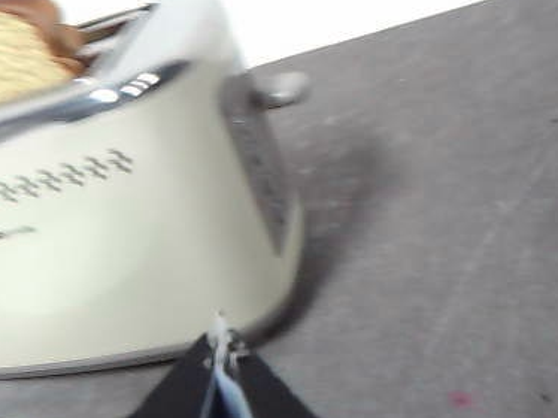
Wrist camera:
Ignoring sideways offset, the lever knob at (276, 90) is ahead of the fingertips along the approach axis by 280 millimeters.
Aligning the claw with the lever knob at (276, 90) in the gripper's own frame takes 34 millimeters right and 1 millimeter up.
